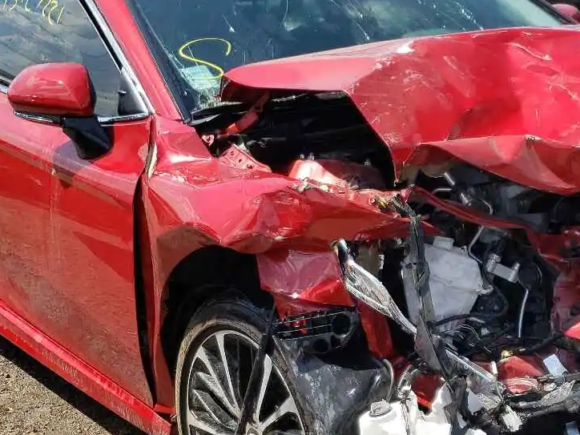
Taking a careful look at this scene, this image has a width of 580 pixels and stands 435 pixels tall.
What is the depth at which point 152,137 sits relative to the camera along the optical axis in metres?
2.82

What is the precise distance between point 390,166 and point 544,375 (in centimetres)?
82

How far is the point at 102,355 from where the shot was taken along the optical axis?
3.23 m

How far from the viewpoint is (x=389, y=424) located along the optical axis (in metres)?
2.13

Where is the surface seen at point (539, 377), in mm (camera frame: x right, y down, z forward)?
(532, 342, 2047)

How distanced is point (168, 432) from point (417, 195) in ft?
3.83

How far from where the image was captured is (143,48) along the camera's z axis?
118 inches

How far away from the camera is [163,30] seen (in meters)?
3.04

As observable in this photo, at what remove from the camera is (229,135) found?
2.73m

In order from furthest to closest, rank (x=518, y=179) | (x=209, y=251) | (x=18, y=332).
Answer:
(x=18, y=332)
(x=209, y=251)
(x=518, y=179)

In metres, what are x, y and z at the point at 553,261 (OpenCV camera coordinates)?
(0.61, 0.10, 2.22)

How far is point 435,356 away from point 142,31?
4.74ft

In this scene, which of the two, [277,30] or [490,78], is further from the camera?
[277,30]

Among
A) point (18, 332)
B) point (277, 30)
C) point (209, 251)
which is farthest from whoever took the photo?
point (18, 332)

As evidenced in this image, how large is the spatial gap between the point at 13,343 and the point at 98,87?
1.50 meters

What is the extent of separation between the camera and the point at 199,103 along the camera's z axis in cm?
287

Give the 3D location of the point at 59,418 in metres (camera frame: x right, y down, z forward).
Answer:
(-0.88, 0.77, 3.89)

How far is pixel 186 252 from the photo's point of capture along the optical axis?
263cm

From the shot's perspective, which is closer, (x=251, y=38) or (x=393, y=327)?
(x=393, y=327)

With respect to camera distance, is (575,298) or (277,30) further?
(277,30)

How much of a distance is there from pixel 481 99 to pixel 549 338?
56 centimetres

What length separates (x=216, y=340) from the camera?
8.80 ft

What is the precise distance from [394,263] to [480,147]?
42cm
